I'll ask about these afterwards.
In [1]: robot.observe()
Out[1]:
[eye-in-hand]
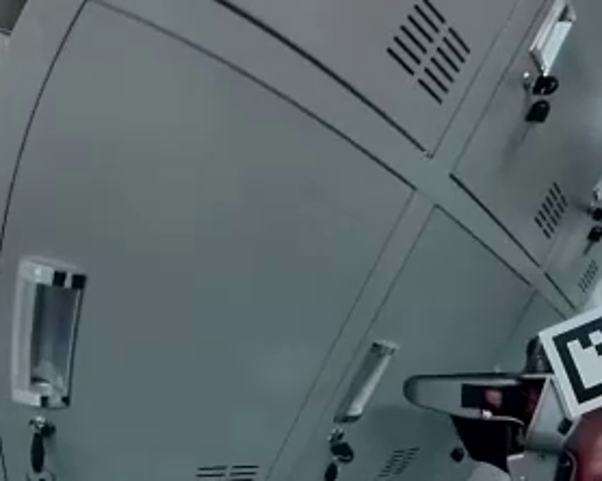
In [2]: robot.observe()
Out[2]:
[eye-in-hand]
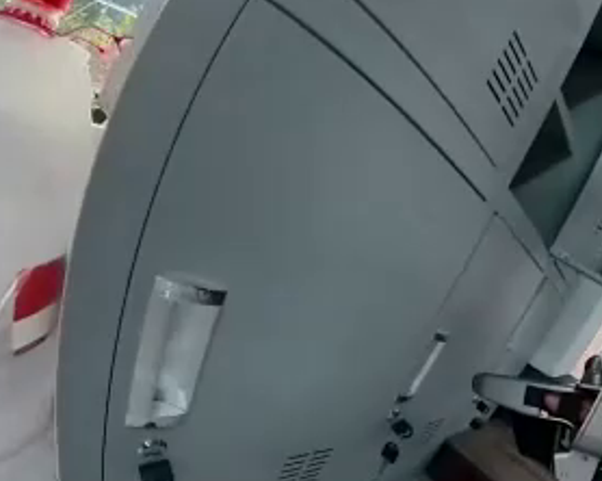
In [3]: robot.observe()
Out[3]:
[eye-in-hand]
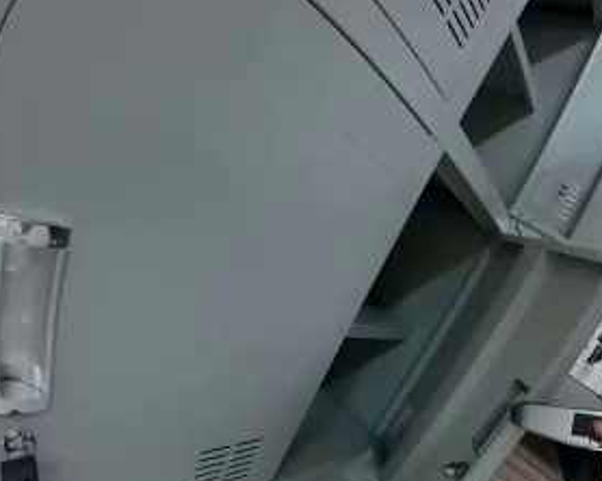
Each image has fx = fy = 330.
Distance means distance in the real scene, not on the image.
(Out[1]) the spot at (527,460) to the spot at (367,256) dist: 21.3cm
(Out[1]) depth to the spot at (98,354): 21.1cm
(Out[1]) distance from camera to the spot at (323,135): 23.5cm
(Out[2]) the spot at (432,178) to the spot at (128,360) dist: 24.7cm
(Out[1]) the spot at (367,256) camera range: 28.0cm
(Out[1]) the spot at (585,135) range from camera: 36.4cm
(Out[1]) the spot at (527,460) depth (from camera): 16.5cm
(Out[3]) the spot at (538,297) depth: 31.1cm
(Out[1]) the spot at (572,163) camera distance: 36.9cm
